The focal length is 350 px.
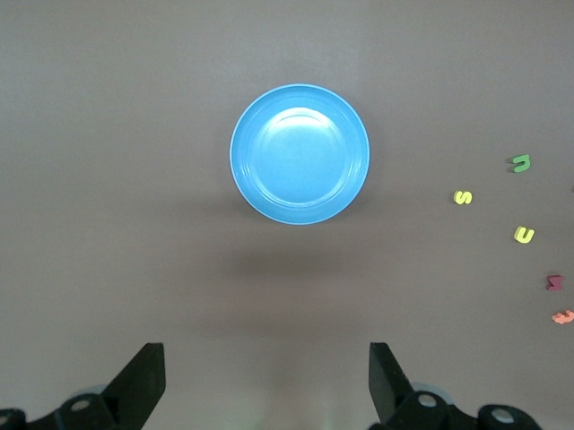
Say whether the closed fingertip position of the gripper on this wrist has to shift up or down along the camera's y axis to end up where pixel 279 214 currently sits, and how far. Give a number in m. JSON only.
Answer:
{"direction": "up", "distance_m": 0.069}

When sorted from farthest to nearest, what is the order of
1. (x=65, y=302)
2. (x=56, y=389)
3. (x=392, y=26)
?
(x=56, y=389) > (x=65, y=302) > (x=392, y=26)

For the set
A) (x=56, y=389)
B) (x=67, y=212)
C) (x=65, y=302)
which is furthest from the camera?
(x=56, y=389)

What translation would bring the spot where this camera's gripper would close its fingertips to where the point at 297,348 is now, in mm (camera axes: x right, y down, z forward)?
(23, 161, 432)

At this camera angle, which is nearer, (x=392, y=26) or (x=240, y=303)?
(x=392, y=26)

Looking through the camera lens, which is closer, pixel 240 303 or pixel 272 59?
pixel 272 59

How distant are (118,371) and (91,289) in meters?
0.159

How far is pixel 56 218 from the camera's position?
21.25 inches

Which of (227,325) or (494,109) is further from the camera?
(227,325)

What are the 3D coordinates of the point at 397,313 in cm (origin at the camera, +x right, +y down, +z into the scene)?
(18.1, 15.9, 58.0)

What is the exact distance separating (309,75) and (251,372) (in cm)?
49.6

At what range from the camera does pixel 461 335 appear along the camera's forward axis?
590mm

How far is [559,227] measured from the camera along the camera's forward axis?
54.3 centimetres

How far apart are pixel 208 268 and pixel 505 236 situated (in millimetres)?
476

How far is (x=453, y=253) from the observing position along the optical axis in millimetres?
554

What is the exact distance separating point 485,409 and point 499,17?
54.7cm

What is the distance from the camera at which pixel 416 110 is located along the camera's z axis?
1.642 feet

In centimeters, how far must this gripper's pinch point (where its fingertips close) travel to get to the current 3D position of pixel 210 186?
39.6

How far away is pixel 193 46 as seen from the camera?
1.572 ft

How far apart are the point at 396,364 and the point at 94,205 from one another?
0.536 m

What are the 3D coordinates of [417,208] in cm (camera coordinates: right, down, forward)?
(19.7, -1.6, 53.6)

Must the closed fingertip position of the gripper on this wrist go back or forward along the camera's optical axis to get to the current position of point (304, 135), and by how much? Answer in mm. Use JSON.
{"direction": "forward", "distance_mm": 339}

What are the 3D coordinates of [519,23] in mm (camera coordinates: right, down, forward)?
(315, -268, 472)

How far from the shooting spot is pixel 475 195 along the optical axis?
531 mm

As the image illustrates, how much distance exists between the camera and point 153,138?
0.510 metres

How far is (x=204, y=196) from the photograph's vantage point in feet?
1.743

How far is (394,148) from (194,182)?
30.4 centimetres
